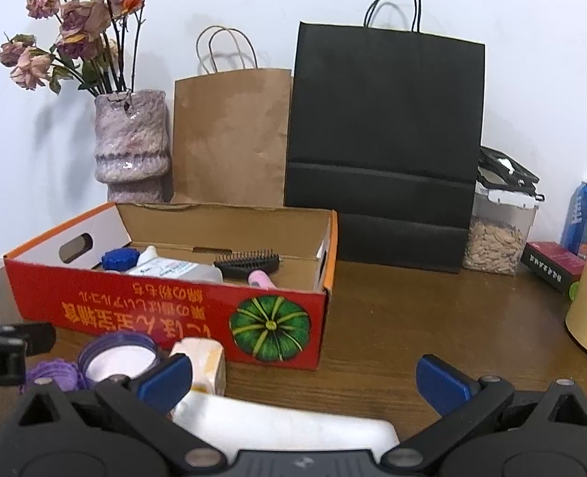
Estimate the distance from the camera to pixel (127,130). In inches, please. A rough figure will do. Tell me briefly.
About 18 inches from the camera.
Depth of pixel (199,110) from the viewer (inches)? A rough figure will do. Answer in a sentence.
Its depth is about 20 inches.
Which sits closer to the camera, pixel (198,327) or pixel (442,70), in this frame? Tell me briefly.
Pixel (198,327), by the look of it.
does pixel (444,230) sit further than 8 inches away from the lens
Yes
farther from camera: pixel (124,356) than pixel (389,426)?
Yes
